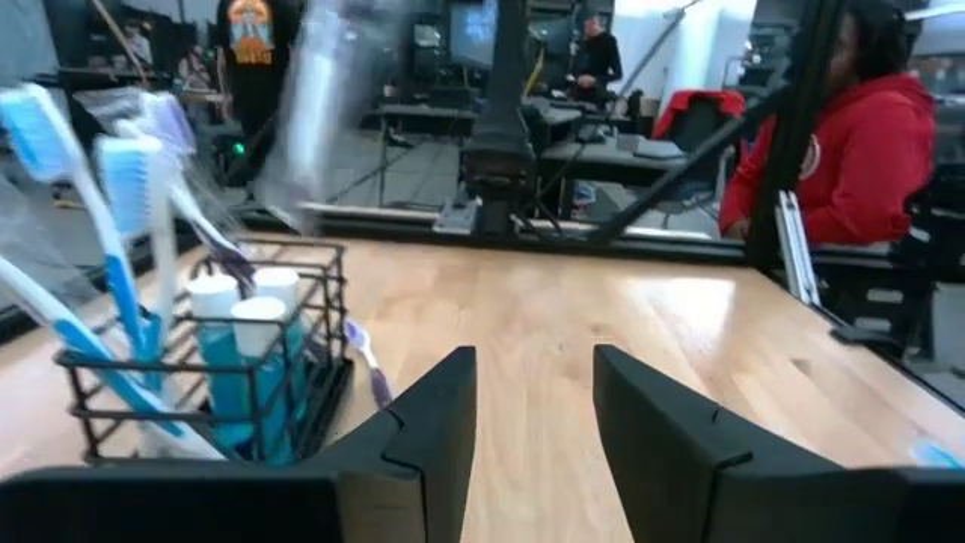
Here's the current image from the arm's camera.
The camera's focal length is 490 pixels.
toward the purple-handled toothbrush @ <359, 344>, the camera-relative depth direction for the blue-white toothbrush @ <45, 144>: farther
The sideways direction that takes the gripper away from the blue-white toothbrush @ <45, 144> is right.
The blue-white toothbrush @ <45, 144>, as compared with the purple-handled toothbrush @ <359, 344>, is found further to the left in the image.
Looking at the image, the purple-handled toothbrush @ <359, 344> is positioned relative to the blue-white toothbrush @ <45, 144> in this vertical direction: down.
